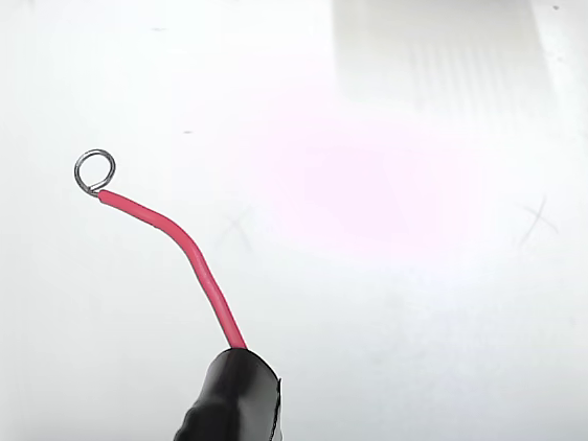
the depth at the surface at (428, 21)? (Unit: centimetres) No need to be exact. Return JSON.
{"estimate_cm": 29}
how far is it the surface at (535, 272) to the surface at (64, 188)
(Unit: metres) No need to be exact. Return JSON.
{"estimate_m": 0.18}
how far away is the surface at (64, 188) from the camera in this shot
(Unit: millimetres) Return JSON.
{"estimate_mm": 265}
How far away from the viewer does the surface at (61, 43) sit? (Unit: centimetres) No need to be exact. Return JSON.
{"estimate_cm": 30}
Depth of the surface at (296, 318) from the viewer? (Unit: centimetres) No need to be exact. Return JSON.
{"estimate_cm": 24}
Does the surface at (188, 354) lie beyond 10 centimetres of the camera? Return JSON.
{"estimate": true}
